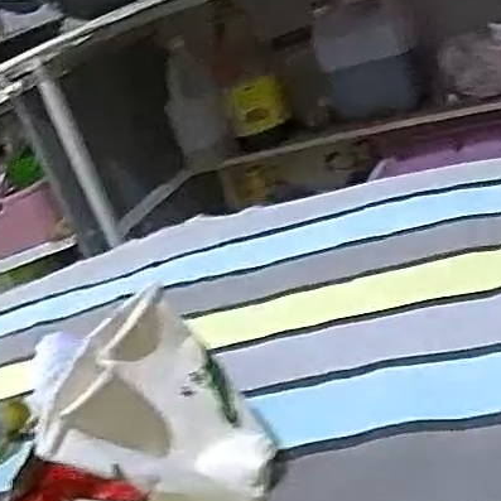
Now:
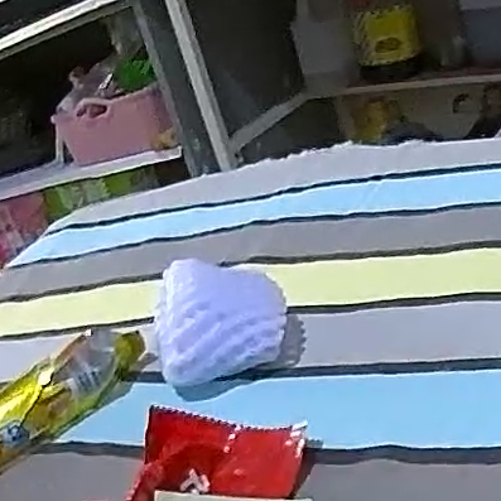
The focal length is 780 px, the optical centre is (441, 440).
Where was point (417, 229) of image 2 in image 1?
[249, 284]
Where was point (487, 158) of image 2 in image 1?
[315, 212]
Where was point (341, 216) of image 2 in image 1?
[190, 282]
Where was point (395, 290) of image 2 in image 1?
[224, 338]
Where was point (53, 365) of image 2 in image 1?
out of view
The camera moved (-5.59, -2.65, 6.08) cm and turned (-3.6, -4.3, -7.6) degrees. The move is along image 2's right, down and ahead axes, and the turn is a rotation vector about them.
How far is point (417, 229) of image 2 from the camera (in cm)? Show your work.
Match in image 1: (249, 284)
Lens distortion: too large to triangulate
Estimated depth: about 41.3 cm
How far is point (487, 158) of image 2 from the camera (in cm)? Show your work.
Match in image 1: (315, 212)
Lens distortion: too large to triangulate
Estimated depth: about 46.5 cm
